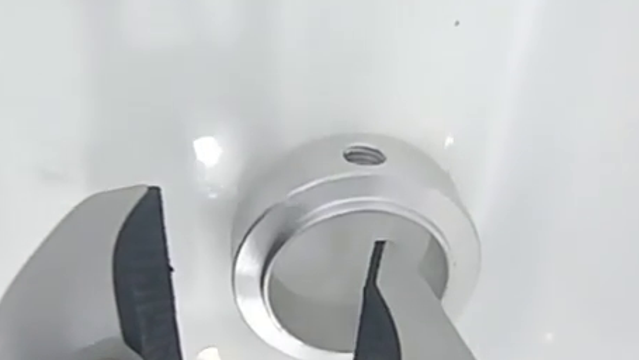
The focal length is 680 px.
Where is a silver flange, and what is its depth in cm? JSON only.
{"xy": [313, 214], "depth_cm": 12.9}
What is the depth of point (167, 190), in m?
0.135
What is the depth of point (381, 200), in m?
0.128
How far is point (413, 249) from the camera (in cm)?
13.4
